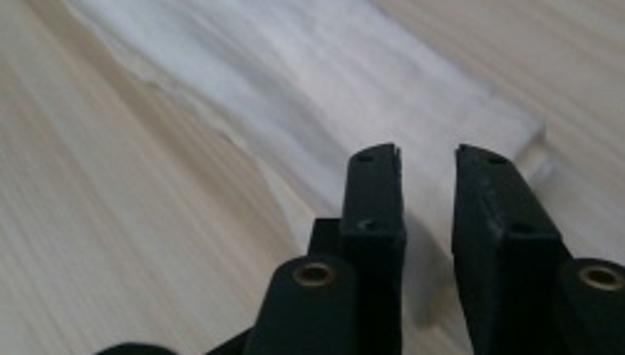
The spot at (115, 328) and the cloth seen at (256, 38) differ in depth, and the closer of them is the spot at (115, 328).
The spot at (207, 112) has a depth from the camera of 175mm.
The camera depth at the spot at (445, 259) is 124mm.
